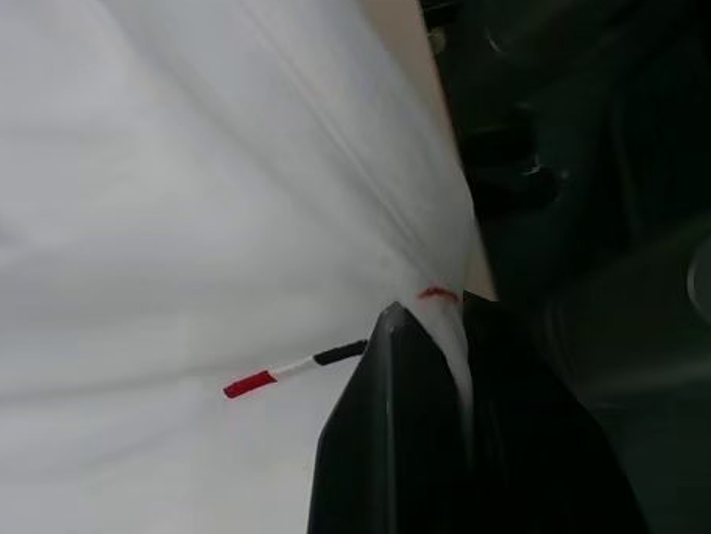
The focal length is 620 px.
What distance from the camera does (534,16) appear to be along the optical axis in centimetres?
44.2

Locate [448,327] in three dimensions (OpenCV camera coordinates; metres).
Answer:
(0.012, 0.008, 0.079)

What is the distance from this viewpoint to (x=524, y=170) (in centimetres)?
83.4

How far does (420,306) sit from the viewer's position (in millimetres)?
83

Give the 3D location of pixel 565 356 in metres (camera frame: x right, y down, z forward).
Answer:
(0.141, 0.061, 0.410)

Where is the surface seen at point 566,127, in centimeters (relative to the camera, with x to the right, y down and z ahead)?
(26.8, -17.8, 77.9)

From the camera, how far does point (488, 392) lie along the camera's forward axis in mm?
69

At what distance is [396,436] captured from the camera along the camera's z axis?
6.3 centimetres

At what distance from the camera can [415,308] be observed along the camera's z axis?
8.6 cm

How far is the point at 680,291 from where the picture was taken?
297mm

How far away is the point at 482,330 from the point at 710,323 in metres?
0.26

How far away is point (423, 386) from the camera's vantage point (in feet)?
0.23

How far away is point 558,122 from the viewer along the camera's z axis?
780mm
